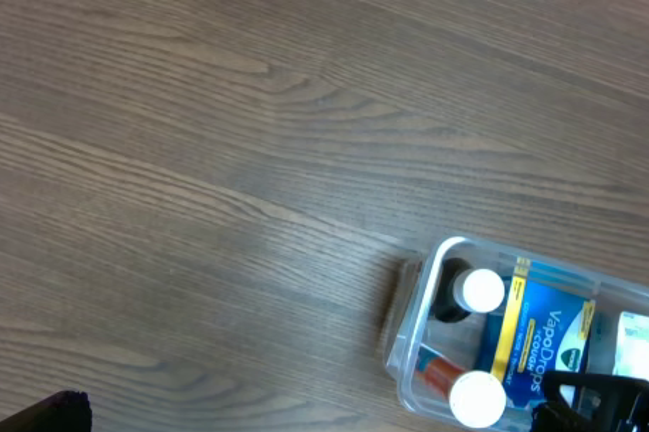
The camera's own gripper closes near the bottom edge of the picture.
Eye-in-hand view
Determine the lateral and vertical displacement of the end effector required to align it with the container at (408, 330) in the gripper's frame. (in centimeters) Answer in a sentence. Shift 7.0 centimeters right and 11.9 centimeters down.
